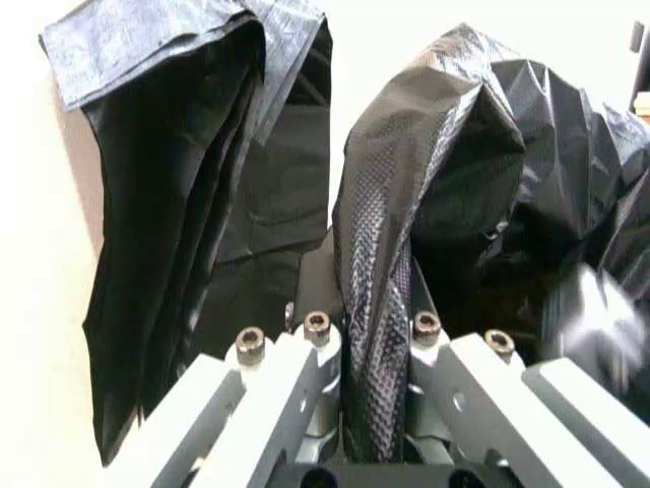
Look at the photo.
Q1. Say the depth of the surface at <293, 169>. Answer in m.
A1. approximately 0.383 metres

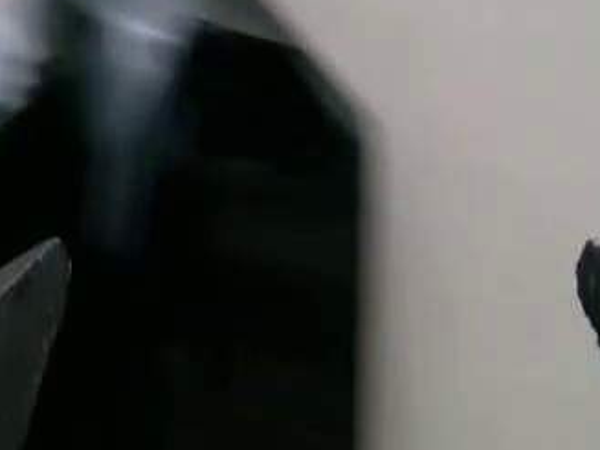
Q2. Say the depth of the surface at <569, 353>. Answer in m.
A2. approximately 0.351 metres

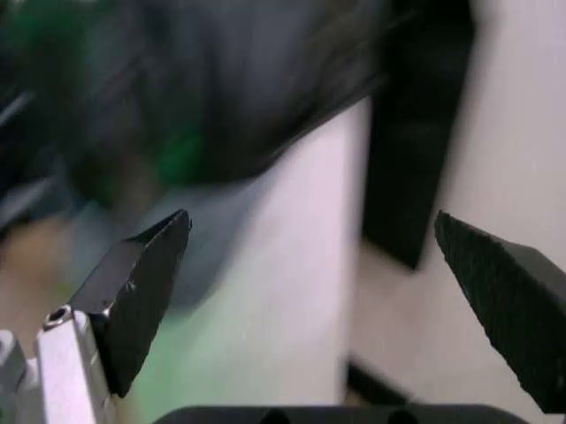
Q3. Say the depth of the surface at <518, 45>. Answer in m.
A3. approximately 0.342 metres

